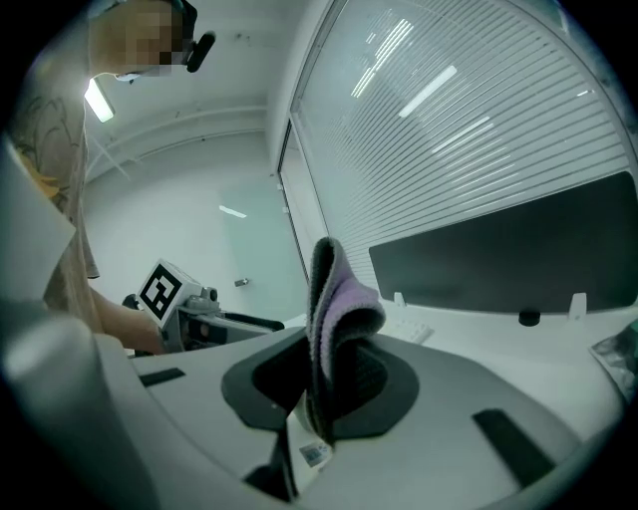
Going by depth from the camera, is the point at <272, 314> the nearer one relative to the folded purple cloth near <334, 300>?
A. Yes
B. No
B. No

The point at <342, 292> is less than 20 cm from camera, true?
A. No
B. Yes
B. Yes

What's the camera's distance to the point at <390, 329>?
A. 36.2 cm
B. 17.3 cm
A. 36.2 cm

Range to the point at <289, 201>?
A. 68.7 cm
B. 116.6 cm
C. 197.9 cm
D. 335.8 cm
C. 197.9 cm

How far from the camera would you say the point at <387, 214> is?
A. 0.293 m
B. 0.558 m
B. 0.558 m

